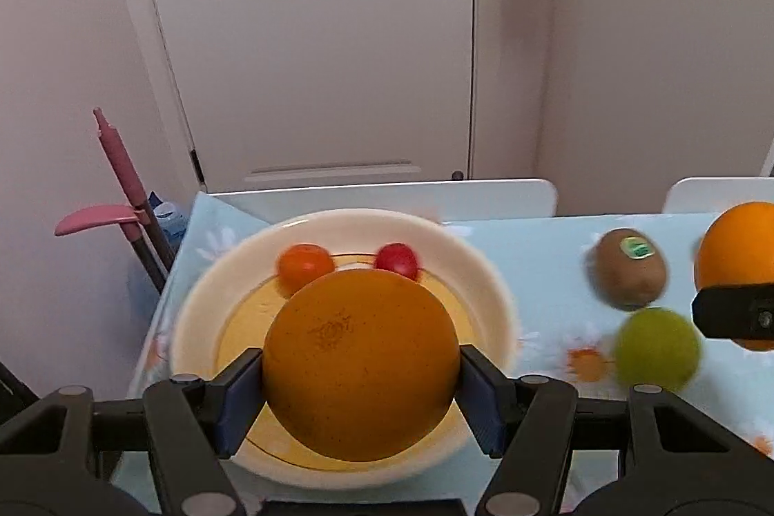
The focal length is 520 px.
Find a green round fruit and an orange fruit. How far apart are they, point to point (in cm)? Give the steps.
Green round fruit: at (657, 347), depth ≈ 24.7 cm
Orange fruit: at (362, 353), depth ≈ 12.6 cm
Offset in the image plane ≈ 16.6 cm
Depth offset = 24.7 - 12.6 = 12.1 cm
Straight-line distance = sqrt(offset in the image plane^2 + depth offset^2) = sqrt(16.6^2 + 12.1^2) = 20.5 cm
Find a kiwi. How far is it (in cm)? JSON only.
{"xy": [630, 269], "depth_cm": 30.8}
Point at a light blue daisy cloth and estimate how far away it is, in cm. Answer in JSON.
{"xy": [749, 390], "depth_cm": 25.9}
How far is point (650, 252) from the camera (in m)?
0.311
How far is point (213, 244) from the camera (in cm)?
35.5
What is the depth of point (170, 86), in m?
1.248
